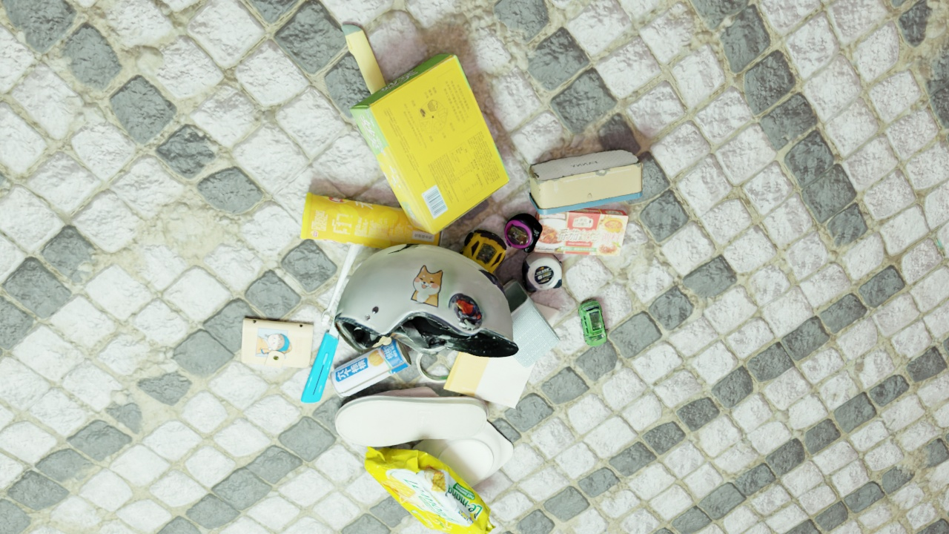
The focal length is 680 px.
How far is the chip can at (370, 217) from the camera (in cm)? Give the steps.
Edges: (302, 216), (439, 233)
True size across the view ≈ 21.3 cm
Size in pixels = √((439 − 302)² + (233 − 216)²) = 138 px
Depth = focal length × true size / size in pixels = 680 × 21.3 / 138 = 105.0 cm
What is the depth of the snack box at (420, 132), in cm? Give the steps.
Edges: (397, 78), (469, 211)
True size across the view ≈ 22.0 cm
Size in pixels = √((469 − 397)² + (211 − 78)²) = 151 px
Depth = focal length × true size / size in pixels = 680 × 22.0 / 151 = 99.1 cm
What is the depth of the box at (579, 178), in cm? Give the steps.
Edges: (529, 190), (641, 171)
True size across the view ≈ 17.8 cm
Size in pixels = √((641 − 529)² + (190 − 171)²) = 114 px
Depth = focal length × true size / size in pixels = 680 × 17.8 / 114 = 106.2 cm
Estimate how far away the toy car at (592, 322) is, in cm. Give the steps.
Edges: (587, 299), (598, 345)
True size across the view ≈ 8.6 cm
Size in pixels = √((598 − 587)² + (345 − 299)²) = 47 px
Depth = focal length × true size / size in pixels = 680 × 8.6 / 47 = 124.4 cm
